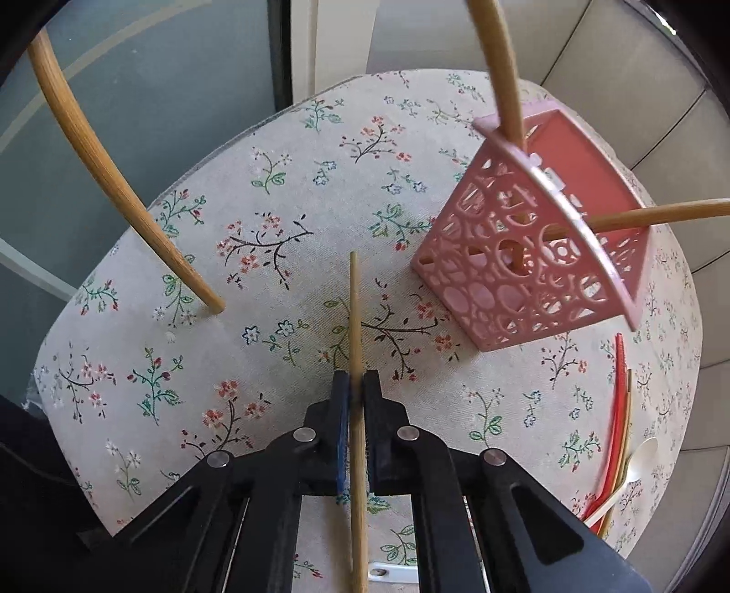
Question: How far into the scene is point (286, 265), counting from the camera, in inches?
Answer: 5.8 in

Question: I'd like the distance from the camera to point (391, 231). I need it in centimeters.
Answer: 16.1 cm

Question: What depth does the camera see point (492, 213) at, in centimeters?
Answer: 8.2 cm

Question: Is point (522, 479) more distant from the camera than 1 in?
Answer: yes

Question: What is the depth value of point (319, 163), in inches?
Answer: 6.6 in

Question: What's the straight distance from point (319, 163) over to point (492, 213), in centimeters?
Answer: 12.9 cm

